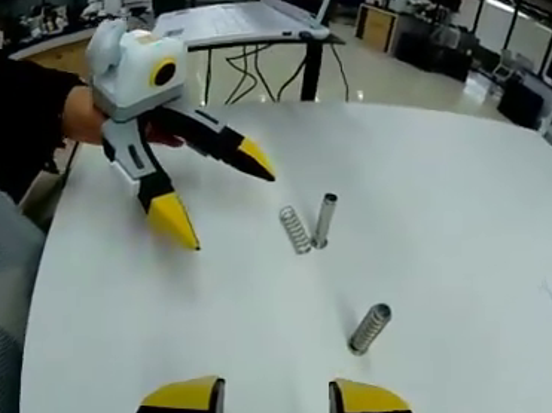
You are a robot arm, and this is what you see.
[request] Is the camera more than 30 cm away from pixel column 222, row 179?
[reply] yes
